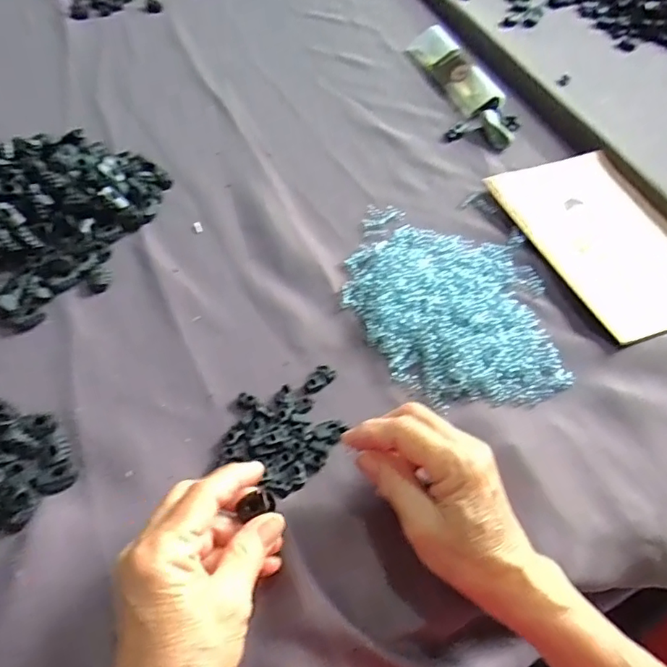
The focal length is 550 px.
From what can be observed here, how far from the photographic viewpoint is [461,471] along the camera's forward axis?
0.288 m

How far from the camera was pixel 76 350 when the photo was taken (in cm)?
40.2

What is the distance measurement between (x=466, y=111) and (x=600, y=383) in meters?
0.365

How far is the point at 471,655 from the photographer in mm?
343

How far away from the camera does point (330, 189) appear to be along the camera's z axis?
53.8cm

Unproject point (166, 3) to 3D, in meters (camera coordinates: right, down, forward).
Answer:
(-0.222, -0.438, 0.732)

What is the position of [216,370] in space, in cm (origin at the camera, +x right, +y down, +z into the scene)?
(-8.6, 2.7, 40.5)

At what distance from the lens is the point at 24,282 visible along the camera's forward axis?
425 mm

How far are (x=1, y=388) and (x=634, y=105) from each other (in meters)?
0.696

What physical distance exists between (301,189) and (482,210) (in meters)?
0.176

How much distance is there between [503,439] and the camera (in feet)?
1.256

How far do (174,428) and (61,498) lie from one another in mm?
78

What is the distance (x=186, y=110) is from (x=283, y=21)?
0.251 metres

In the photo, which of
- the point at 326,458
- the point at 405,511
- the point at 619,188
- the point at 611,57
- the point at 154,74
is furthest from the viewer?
the point at 611,57

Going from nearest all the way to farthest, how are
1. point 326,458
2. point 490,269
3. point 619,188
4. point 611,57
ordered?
point 326,458 < point 490,269 < point 619,188 < point 611,57

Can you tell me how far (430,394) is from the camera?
1.319 feet

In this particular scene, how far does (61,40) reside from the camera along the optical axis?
0.653m

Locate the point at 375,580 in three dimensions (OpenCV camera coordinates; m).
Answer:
(0.025, 0.146, 0.326)

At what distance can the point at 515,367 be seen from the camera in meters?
0.418

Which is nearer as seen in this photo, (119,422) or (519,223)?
(119,422)

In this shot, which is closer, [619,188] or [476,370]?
[476,370]

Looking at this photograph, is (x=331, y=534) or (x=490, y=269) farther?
(x=490, y=269)

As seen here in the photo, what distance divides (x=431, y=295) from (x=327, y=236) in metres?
0.116
